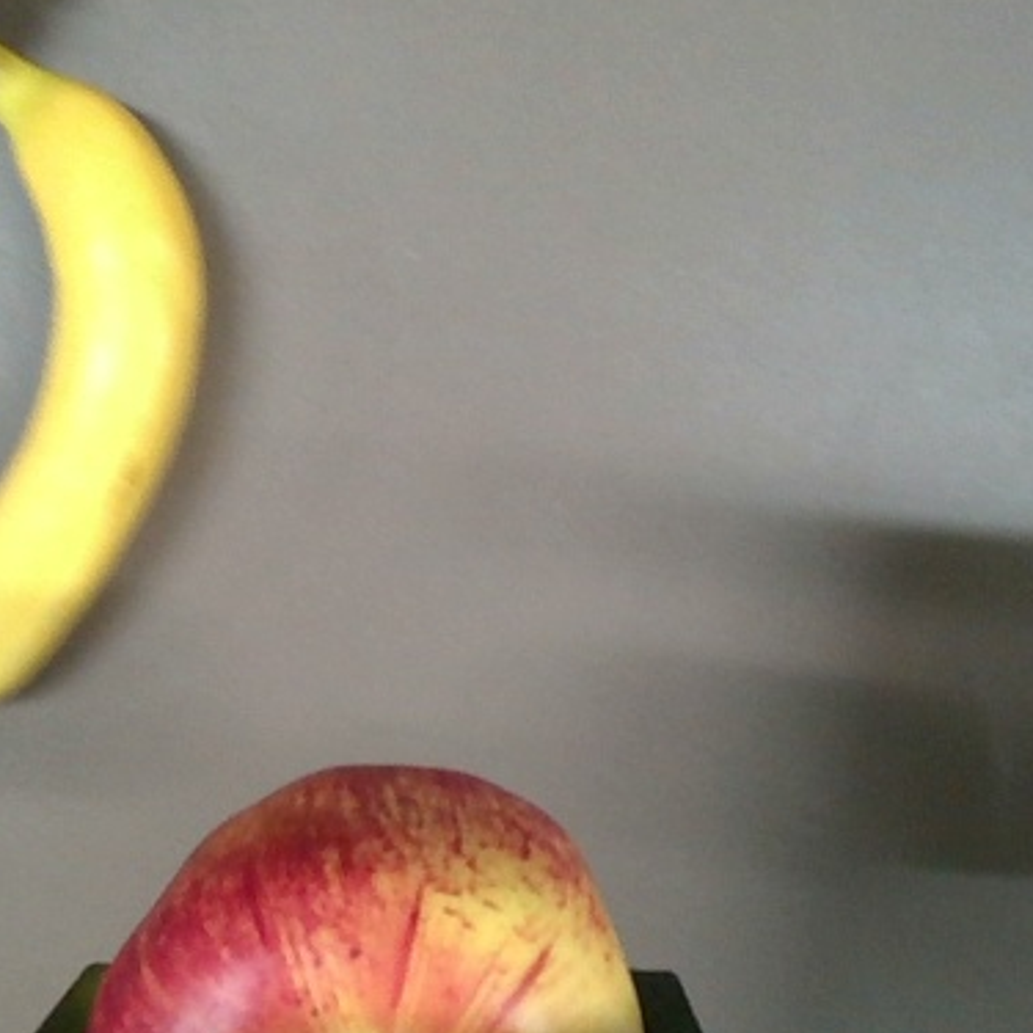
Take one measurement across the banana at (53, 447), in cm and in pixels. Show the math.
Actual size ≈ 16.2 cm
Endpoints: (41, 668), (73, 82)
Size in the image = √((73 - 41)² + (668 - 82)²) = 587 px
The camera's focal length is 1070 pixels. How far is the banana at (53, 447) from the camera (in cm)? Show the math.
Depth = focal length · actual size / size in the image = 1070 · 16.2 / 587 = 29.5 cm
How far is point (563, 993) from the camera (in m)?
0.123
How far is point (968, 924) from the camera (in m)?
0.372
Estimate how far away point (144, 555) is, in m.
0.336
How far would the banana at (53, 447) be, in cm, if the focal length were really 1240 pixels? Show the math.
Depth = focal length · actual size / size in the image = 1240 · 16.2 / 587 = 34.2 cm
